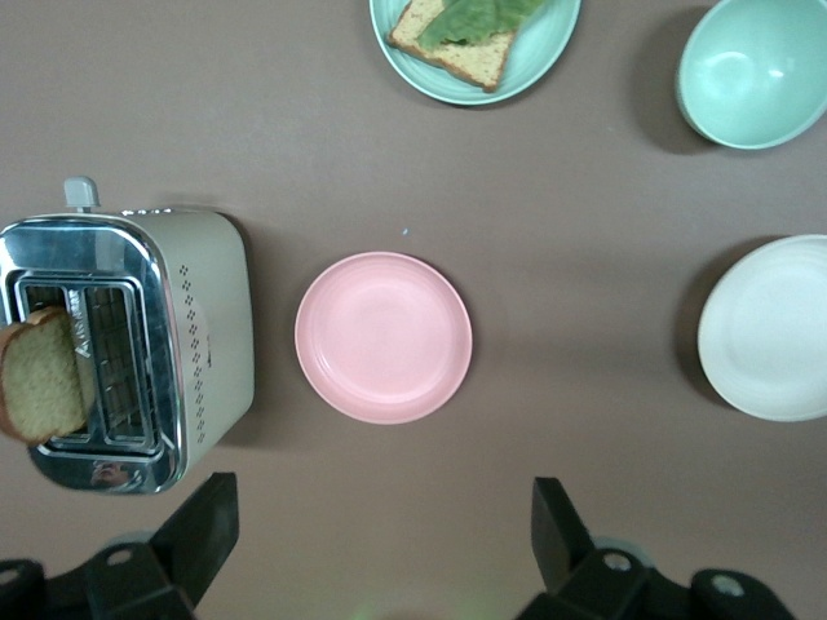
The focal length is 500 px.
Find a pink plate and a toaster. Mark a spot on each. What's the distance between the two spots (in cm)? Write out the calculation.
Pink plate: pixel (383, 326), depth: about 57.4 cm
Toaster: pixel (150, 283), depth: about 39.9 cm
Gap in the image plane: about 17.9 cm
Depth gap = 57.4 - 39.9 = 17.5 cm
Distance = sqrt(gap in the image plane^2 + depth gap^2) = sqrt(17.9^2 + 17.5^2) = 25.0 cm
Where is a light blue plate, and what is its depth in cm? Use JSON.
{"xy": [540, 41], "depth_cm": 48.3}
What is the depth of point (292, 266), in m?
0.570
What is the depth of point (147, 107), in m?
0.540
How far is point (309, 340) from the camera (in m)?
0.573
